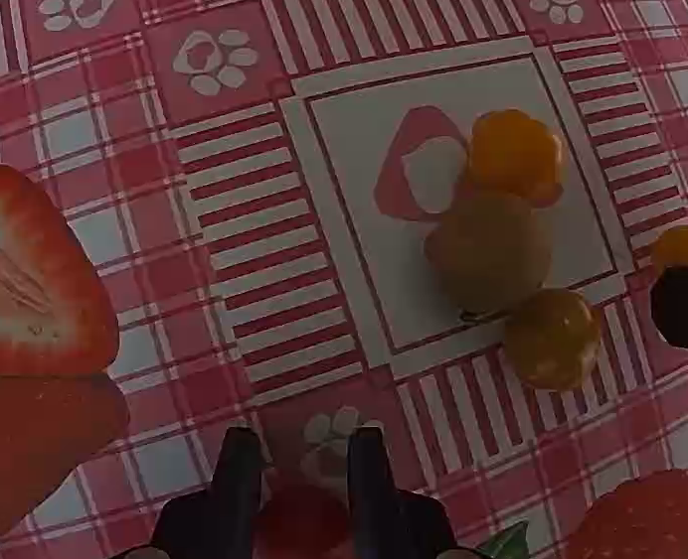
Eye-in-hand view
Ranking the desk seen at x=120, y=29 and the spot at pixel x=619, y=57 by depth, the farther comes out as the spot at pixel x=619, y=57.
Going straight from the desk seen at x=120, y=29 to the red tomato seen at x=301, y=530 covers 12.4 cm.
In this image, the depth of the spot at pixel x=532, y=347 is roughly 12.6 cm.
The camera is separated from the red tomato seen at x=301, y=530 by 12.6 cm.
